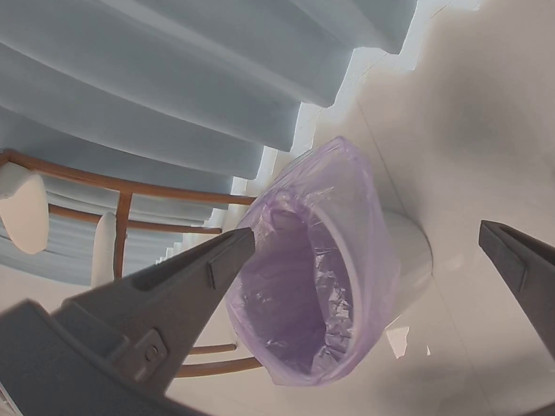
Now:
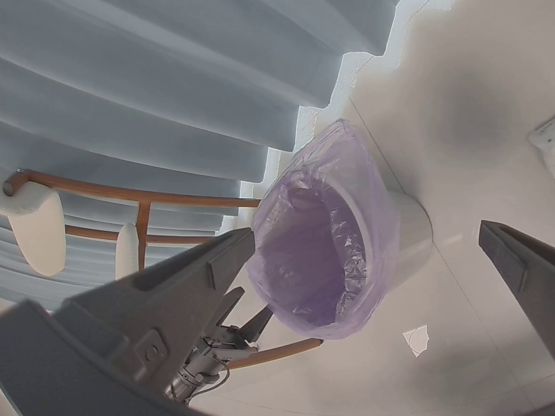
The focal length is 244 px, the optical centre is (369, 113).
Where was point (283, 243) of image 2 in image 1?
[264, 264]
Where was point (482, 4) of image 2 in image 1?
[516, 8]
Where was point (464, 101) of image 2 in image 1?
[486, 120]
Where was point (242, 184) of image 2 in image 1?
[234, 180]
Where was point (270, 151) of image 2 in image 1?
[266, 150]
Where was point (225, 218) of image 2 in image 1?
[215, 211]
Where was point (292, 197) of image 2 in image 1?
[276, 218]
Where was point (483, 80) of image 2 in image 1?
[511, 97]
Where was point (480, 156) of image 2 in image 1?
[498, 186]
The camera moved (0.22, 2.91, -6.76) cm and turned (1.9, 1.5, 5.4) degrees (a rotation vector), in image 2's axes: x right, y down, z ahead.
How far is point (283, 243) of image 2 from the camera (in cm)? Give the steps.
Match in image 1: (264, 264)
Lens distortion: too large to triangulate
Depth ≈ 36.2 cm
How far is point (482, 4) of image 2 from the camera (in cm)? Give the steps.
Match in image 1: (516, 8)
Lens distortion: too large to triangulate
Depth ≈ 49.6 cm
